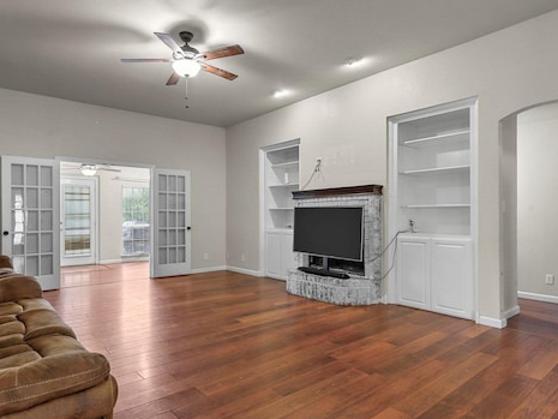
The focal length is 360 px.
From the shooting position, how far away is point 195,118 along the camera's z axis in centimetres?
699

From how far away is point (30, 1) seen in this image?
3.03 metres

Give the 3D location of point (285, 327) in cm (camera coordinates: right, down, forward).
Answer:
(5, 125, 383)

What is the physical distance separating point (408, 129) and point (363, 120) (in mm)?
622

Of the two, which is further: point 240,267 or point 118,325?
point 240,267

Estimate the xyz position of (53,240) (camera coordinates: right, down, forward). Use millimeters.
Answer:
(-3695, 509, 5562)

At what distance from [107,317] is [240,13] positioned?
11.8 ft

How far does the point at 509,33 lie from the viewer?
156 inches

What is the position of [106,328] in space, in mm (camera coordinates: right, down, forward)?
(-1837, 1258, 3651)

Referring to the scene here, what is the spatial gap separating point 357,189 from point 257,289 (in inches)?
86.3

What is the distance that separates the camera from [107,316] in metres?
4.09

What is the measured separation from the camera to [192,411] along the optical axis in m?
2.15

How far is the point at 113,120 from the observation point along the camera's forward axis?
6.24 m

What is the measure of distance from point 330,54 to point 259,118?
9.07ft

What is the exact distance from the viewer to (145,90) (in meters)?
5.34

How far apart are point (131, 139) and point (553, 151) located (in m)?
6.69

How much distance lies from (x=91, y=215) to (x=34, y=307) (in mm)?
6968

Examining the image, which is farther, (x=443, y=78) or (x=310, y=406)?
(x=443, y=78)

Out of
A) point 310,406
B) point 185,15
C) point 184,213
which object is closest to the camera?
point 310,406

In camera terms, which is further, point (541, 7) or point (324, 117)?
point (324, 117)

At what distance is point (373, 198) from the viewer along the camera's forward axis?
499 cm

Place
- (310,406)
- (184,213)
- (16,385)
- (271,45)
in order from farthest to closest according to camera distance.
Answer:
(184,213) → (271,45) → (310,406) → (16,385)

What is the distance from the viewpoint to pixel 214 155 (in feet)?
25.1
